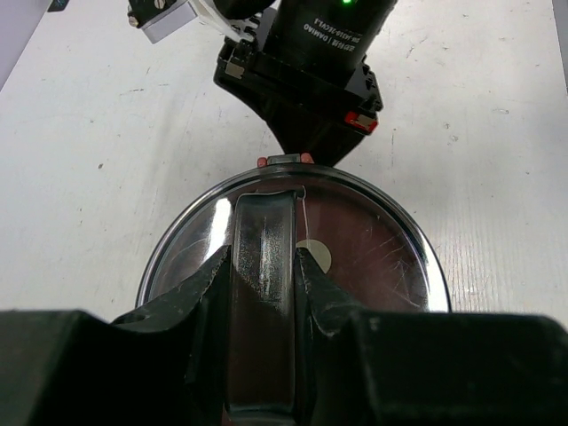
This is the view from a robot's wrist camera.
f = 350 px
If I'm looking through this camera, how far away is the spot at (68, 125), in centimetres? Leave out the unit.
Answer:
44.1
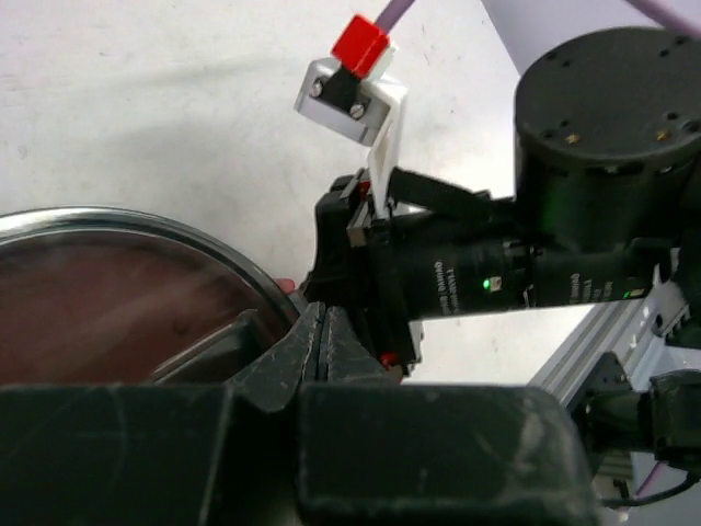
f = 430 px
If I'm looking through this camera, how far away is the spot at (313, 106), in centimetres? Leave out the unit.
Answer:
18.4
